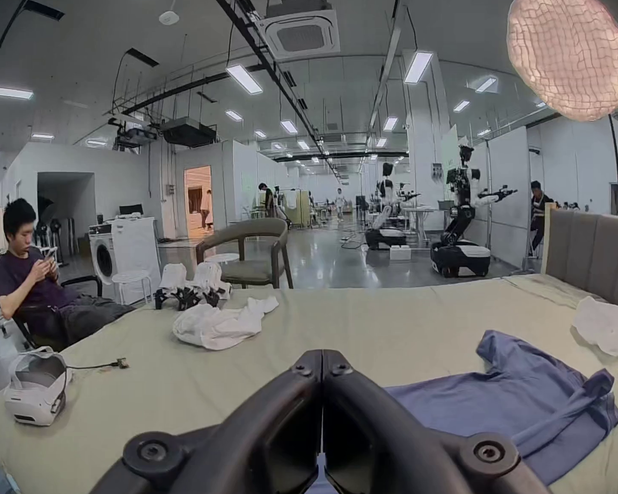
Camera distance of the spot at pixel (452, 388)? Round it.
38 cm
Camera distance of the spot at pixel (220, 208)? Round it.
707 cm
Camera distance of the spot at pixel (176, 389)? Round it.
43 cm
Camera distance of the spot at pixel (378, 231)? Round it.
408 cm
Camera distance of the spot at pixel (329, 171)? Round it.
751 cm
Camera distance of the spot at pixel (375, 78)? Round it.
578 cm
